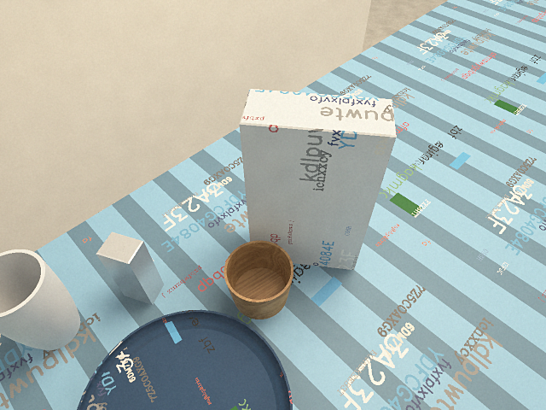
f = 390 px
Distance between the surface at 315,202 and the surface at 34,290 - 17.5 centimetres
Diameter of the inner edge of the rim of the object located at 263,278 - 4.5 centimetres
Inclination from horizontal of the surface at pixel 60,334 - 82°
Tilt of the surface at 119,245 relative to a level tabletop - 0°
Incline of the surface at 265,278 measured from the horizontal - 0°
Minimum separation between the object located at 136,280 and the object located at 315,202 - 7.2 centimetres
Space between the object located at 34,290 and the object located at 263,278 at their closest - 10.4 centimetres
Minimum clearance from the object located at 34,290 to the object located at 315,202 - 12.9 centimetres
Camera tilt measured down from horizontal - 51°
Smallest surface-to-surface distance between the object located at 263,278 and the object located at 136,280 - 5.2 centimetres
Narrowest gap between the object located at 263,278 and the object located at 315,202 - 0.5 centimetres
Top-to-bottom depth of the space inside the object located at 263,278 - 3.2 centimetres
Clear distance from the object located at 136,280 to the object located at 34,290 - 2.7 centimetres
